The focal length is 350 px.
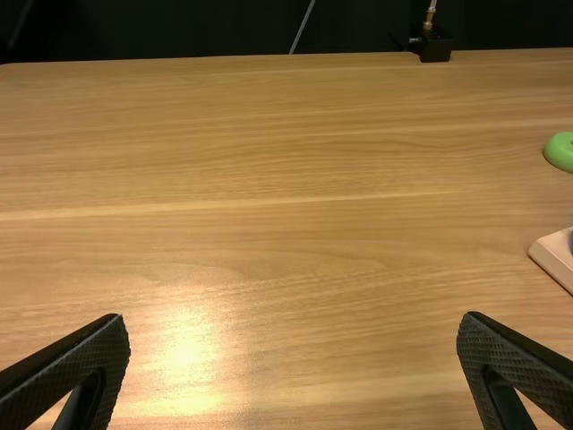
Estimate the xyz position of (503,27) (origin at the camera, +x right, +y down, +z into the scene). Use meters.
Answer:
(0.371, -0.323, 0.601)

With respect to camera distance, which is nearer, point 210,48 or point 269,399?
point 269,399

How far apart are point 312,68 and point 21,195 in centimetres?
40.3

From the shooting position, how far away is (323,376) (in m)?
0.201

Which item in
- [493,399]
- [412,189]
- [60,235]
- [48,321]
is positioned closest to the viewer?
[493,399]

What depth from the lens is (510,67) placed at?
0.533 metres

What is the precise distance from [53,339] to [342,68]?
0.485m

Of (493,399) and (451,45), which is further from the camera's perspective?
(451,45)

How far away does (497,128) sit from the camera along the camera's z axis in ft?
1.323

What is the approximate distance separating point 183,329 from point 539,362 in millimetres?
201

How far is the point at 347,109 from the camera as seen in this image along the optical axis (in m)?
0.433

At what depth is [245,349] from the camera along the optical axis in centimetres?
21.3

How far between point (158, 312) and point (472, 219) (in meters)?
0.257

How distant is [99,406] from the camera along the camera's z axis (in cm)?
6.9

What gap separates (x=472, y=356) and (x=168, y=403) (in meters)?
0.173

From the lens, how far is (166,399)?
19.2 cm

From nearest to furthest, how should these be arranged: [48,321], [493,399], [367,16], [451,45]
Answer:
[493,399]
[48,321]
[451,45]
[367,16]

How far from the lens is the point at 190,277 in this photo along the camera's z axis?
252 mm

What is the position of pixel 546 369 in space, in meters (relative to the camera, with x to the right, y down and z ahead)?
(0.045, 0.027, 0.060)

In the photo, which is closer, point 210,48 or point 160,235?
point 160,235

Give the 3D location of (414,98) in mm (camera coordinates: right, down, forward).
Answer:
(164, -151, 455)

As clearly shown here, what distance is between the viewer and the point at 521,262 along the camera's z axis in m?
0.262

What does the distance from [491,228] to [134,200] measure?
306 mm
